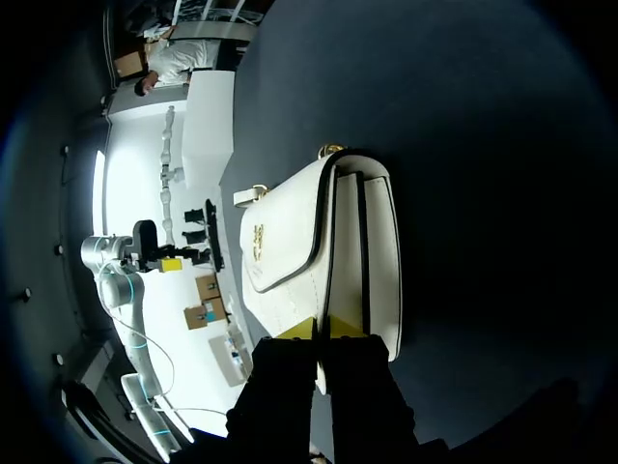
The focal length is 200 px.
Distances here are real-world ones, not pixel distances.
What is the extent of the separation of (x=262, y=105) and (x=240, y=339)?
283.9 cm

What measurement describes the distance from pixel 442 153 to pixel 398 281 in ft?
0.268

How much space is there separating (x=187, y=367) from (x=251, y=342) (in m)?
2.774

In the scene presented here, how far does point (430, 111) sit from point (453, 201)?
0.178 ft

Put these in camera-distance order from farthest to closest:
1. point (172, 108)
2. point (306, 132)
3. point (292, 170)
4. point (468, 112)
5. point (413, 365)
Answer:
point (172, 108)
point (292, 170)
point (306, 132)
point (413, 365)
point (468, 112)

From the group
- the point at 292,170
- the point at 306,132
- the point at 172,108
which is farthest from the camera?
the point at 172,108

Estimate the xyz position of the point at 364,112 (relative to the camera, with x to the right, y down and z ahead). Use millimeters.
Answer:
(33, -95, 129)

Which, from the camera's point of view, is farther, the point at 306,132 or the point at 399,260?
the point at 306,132

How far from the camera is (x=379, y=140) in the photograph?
0.124m

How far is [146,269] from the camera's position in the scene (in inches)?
12.37

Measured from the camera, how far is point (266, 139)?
281mm

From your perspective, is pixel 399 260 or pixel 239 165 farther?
pixel 239 165

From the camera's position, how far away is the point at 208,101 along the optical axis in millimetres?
415

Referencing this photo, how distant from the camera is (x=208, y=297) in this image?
89.74 inches

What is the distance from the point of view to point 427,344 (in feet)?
0.375

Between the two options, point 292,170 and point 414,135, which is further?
point 292,170

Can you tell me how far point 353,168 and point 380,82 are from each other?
7.2 centimetres

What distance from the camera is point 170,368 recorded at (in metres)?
2.019

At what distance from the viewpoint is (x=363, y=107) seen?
128mm

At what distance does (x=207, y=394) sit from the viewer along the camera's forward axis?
2.324 m

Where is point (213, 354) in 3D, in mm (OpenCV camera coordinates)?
(-1670, 1793, 2546)

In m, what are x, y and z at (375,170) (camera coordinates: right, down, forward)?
(0.034, -0.043, 0.119)

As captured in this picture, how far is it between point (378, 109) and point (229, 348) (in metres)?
3.501
